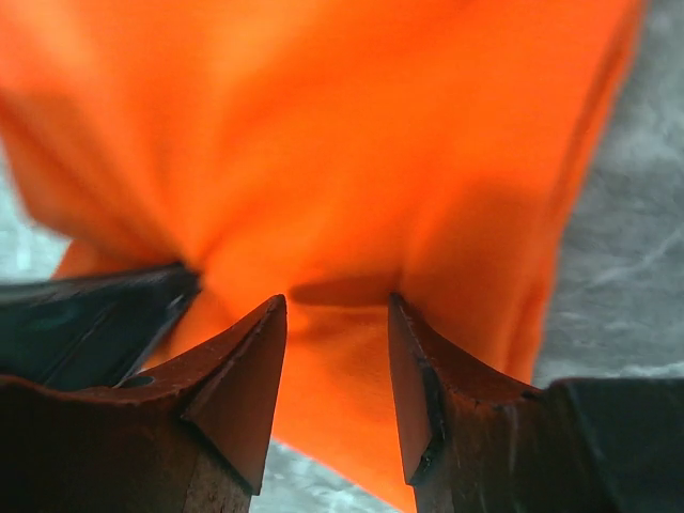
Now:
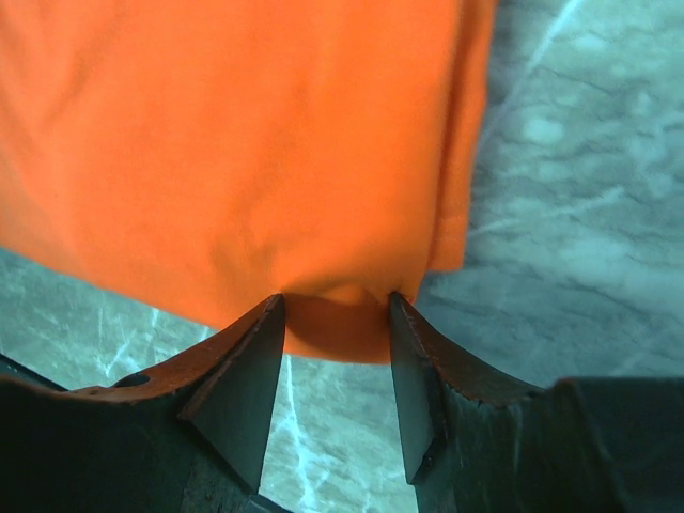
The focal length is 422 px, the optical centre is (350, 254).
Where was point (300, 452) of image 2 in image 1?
out of view
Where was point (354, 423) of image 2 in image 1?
out of view
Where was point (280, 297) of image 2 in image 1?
moved
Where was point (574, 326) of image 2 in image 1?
out of view
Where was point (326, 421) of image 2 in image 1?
out of view
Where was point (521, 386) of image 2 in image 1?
on the gripper
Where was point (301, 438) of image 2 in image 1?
out of view
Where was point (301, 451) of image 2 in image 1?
out of view
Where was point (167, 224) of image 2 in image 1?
out of view
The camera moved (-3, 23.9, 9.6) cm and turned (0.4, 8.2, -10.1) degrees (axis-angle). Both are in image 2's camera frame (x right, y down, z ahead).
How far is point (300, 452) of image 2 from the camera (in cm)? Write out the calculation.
In image 1: out of view, so can't triangulate
Depth by eye ≈ 20.0 cm
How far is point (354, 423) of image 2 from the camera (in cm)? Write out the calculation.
In image 1: out of view, so can't triangulate
Depth by eye ≈ 18.0 cm
